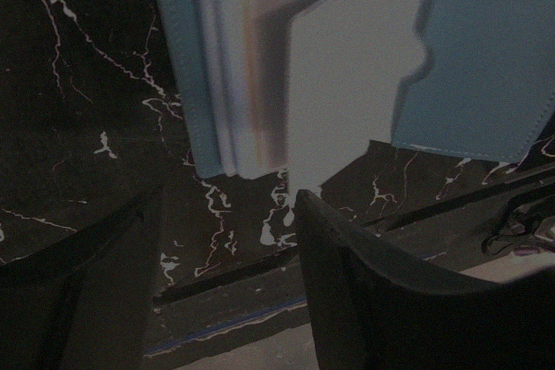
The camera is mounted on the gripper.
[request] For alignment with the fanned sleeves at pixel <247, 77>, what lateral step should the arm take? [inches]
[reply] 0.3 inches to the right
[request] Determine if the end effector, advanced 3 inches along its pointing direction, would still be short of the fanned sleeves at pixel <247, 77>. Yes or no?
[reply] no
